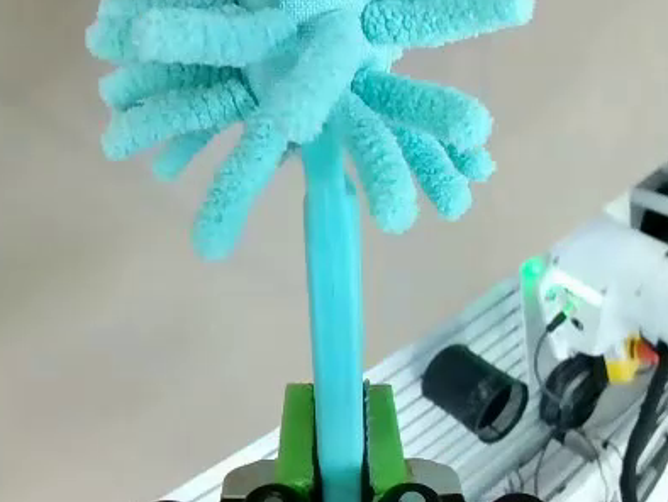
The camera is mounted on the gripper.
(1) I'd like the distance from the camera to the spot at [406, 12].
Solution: Its depth is about 0.108 m.
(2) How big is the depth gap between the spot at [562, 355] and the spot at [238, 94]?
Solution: By about 0.717 m.
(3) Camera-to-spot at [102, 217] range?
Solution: It's about 0.309 m away.
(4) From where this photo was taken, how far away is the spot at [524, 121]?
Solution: The depth is 0.455 m.
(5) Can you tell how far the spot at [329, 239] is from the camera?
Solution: 0.111 m, roughly.
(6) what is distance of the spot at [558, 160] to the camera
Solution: About 0.494 m from the camera.
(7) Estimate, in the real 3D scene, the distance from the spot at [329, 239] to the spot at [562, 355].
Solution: I get 0.804 m.
